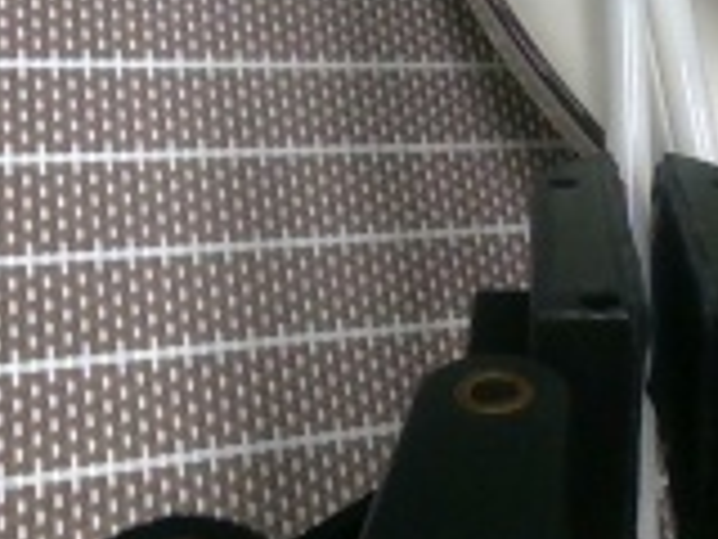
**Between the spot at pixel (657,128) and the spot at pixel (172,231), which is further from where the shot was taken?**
The spot at pixel (172,231).

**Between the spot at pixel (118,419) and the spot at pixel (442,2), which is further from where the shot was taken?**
The spot at pixel (442,2).

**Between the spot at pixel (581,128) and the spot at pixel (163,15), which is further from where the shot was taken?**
The spot at pixel (163,15).

